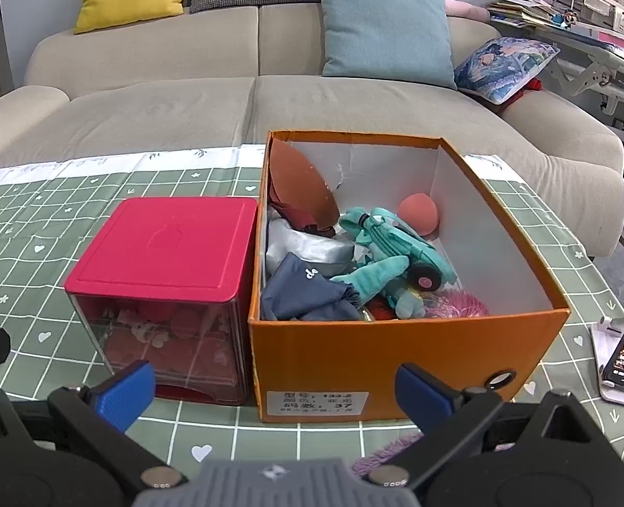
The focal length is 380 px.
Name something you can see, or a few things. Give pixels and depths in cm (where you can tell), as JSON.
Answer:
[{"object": "teal plush", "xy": [375, 276], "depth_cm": 31.8}, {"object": "navy cloth", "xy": [306, 295], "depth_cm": 27.3}, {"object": "orange box", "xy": [406, 354]}]

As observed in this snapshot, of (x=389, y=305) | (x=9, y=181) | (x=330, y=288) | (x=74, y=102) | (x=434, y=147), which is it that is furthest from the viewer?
(x=74, y=102)

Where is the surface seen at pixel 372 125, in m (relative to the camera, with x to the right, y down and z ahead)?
(0.130, -0.266, 0.772)

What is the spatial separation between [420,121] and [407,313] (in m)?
0.622

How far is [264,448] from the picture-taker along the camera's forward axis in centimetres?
24.7

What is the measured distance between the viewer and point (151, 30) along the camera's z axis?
3.630 ft

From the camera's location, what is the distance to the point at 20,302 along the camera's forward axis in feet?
1.120

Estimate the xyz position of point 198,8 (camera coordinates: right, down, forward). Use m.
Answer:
(-0.373, -0.866, 1.114)

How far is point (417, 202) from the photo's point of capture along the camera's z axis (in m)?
0.436

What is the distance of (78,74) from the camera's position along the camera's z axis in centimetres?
112.6

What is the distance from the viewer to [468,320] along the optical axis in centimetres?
20.3

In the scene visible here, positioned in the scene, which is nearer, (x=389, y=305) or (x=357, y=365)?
(x=357, y=365)

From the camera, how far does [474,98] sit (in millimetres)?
1101

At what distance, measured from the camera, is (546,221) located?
20.06 inches

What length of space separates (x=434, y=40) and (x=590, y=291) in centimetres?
99.8

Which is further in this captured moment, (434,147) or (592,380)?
(434,147)

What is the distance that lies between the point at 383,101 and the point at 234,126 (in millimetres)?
363

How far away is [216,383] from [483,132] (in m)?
0.812
